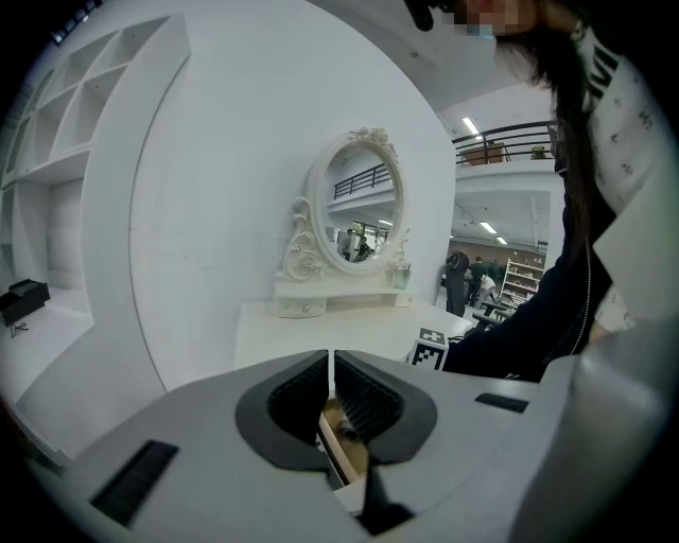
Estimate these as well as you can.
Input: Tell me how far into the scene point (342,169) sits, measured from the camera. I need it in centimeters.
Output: roughly 62.1 cm
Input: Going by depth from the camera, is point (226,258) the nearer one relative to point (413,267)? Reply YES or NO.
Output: YES
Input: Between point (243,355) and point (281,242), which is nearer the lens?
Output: point (243,355)
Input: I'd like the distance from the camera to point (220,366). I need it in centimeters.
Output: roughly 57.5 cm
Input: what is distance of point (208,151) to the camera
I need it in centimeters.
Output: roughly 39.9 cm
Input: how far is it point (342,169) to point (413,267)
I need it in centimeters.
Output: roughly 69.6 cm
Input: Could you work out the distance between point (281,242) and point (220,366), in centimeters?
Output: roughly 63.5 cm
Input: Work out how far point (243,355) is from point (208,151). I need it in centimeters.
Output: roughly 67.8 cm
